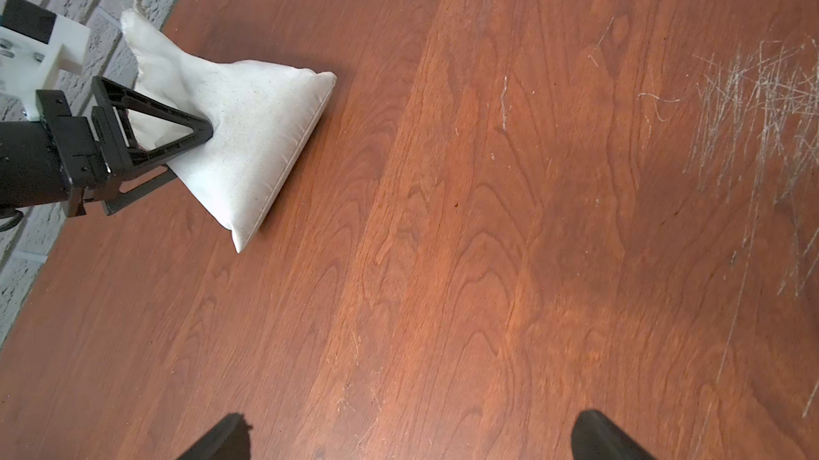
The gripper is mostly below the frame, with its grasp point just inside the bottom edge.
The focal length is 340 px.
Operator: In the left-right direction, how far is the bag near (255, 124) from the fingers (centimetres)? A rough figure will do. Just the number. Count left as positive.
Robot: +15
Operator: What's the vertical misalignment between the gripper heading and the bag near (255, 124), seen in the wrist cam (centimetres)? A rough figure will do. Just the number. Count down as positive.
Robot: -3
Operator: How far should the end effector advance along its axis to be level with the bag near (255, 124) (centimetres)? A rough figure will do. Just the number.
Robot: 27
